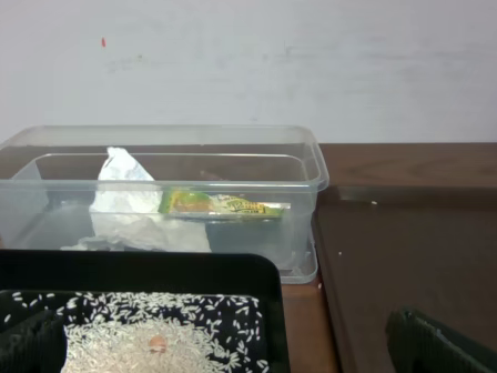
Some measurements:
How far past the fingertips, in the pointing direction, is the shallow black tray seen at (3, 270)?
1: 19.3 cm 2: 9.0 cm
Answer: 1
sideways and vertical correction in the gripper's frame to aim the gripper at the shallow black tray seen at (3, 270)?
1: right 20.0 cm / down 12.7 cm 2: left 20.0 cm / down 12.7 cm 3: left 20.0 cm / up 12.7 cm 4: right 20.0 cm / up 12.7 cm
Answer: 2
